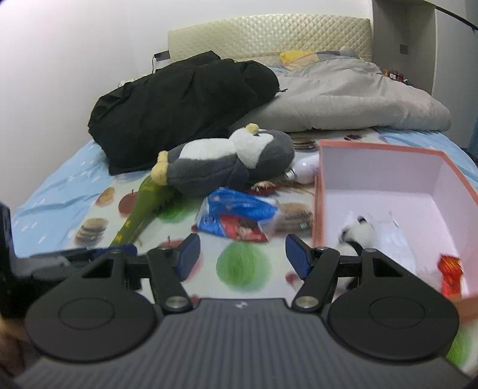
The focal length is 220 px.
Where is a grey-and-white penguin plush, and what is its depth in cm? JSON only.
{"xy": [253, 156], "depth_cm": 46.2}
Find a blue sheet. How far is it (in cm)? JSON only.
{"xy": [57, 208], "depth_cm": 52.2}
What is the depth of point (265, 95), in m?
0.602
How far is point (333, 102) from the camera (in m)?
0.613
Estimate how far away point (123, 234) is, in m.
0.384
